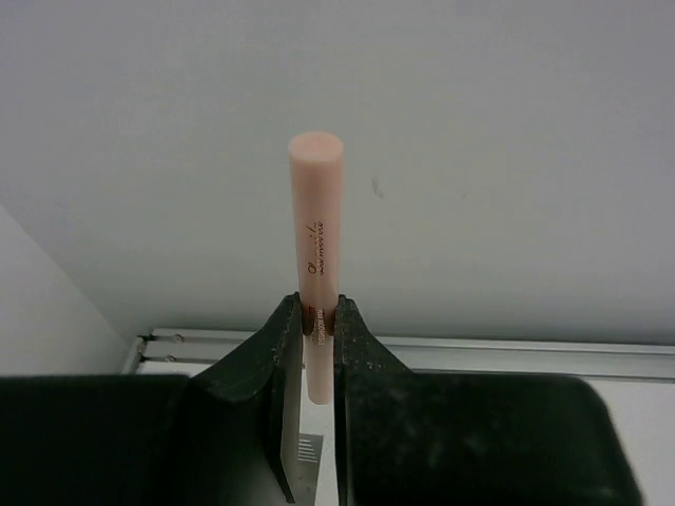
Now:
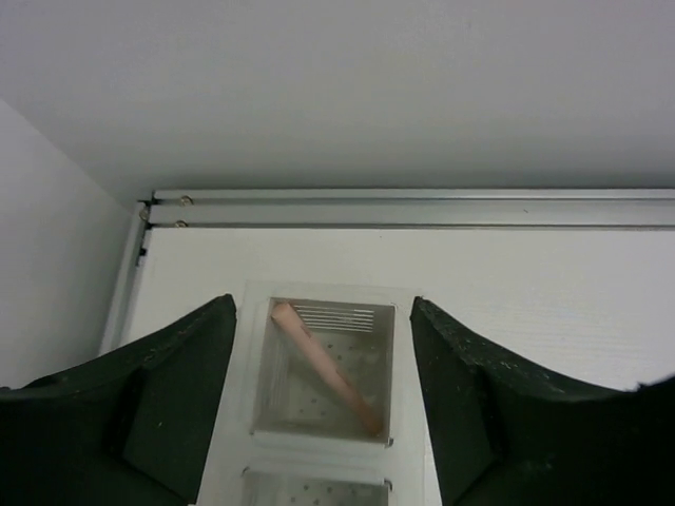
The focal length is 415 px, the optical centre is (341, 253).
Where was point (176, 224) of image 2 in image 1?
[166, 358]
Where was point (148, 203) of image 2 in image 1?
[145, 339]
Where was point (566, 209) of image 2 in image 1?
[497, 358]
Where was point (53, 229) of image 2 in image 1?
[61, 358]
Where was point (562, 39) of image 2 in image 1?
[462, 235]
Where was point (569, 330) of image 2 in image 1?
hidden
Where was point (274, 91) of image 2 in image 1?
[256, 259]
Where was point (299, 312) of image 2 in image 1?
hidden
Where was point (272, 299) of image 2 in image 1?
hidden
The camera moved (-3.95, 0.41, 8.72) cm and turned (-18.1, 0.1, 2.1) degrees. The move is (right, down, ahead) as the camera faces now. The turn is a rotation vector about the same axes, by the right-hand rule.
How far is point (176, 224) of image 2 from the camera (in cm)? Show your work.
Match in image 1: (166, 358)
Lens distortion: small
With the camera's turn undone = (166, 358) rotated by (18.1, -0.1, -2.1) degrees = (172, 231)
Disparity in y = 231 - 224 = 7 px, too small to triangulate
Depth by eye ≈ 43.0 cm
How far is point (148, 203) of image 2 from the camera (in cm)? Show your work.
Match in image 1: (145, 339)
Lens distortion: small
With the camera's turn undone = (145, 339) rotated by (18.1, -0.1, -2.1) degrees = (148, 214)
Disparity in y = 214 - 203 = 11 px
Pixels from centre = 214 - 253 = -39 px
Depth = (focal length · move down - pixels from centre · move ahead) / disparity = (415 · 0.41 - (-39) · 8.72) / 11 = (170.15 - (-340.08)) / 11 = 510.23 / 11 = 46.4 cm
